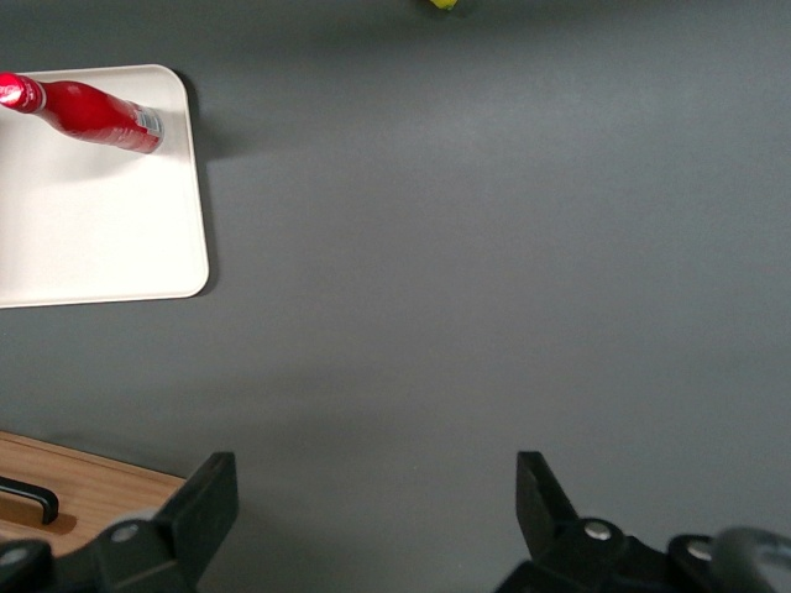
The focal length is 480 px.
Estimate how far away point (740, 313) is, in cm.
58.9
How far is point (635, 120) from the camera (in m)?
0.554
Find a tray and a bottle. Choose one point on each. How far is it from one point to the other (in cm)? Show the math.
Tray: pixel (103, 221), depth ≈ 56.6 cm
Bottle: pixel (92, 116), depth ≈ 43.1 cm
Difference across the image ≈ 10.5 cm
Depth difference = 56.6 - 43.1 = 13.5 cm
Straight-line distance = √(difference across the image² + depth difference²) = √(10.5² + 13.5²) = 17.1 cm
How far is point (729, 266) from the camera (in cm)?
58.0
